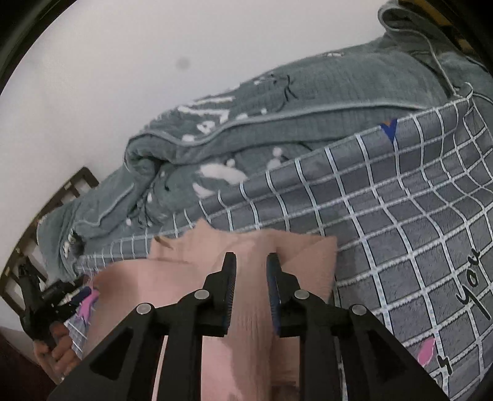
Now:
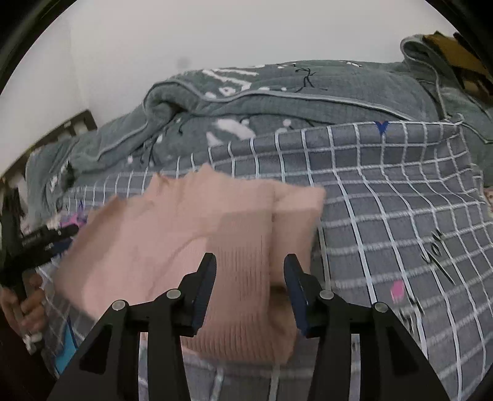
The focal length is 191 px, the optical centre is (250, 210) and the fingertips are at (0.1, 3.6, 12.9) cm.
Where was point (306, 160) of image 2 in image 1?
[308, 195]
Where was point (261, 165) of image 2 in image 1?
[260, 211]
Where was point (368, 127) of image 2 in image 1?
[374, 135]
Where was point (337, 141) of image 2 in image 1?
[340, 164]
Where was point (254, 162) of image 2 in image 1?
[251, 209]
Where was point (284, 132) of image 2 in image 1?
[276, 168]
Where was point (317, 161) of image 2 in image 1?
[321, 193]
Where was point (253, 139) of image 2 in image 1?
[243, 184]
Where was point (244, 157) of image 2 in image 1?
[239, 205]
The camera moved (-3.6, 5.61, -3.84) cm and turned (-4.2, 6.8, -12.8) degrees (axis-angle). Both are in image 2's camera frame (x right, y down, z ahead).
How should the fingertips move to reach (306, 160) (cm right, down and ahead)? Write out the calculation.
In image 1: (308, 195)
Lens distortion: too large to triangulate
Depth ≈ 28.7 cm
Right of the camera ≈ 8.9 cm
Down from the camera ≈ -7.9 cm
From the fingertips = (right, down, depth) - fingertips = (8.9, -7.9, 28.7) - (0.1, 3.6, 12.9) = (8.8, -11.5, 15.8) cm
Between the fingers? no
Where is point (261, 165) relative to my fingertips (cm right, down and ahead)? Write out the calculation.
In image 1: (260, 211)
Lens distortion: small
Corrected for the turn = (260, 211) rotated by (4.2, -6.8, 12.8) degrees = (239, 197)
Shift in y = 197 - 165 = 32 px
Pixels from centre = 197 - 210 = -13 px
Depth = (focal length * move down - pixels from centre * move ahead) / shift = (191 * 5.61 - (-13) * (-3.84)) / 32 = (1071.51 - 49.92) / 32 = 1021.59 / 32 = 31.9 cm
Right of the camera ≈ 2.0 cm
Down from the camera ≈ -7.6 cm
From the fingertips = (right, down, depth) - fingertips = (2.0, -7.6, 31.9) - (0.1, 3.6, 12.9) = (1.9, -11.2, 19.0) cm
Between the fingers? no
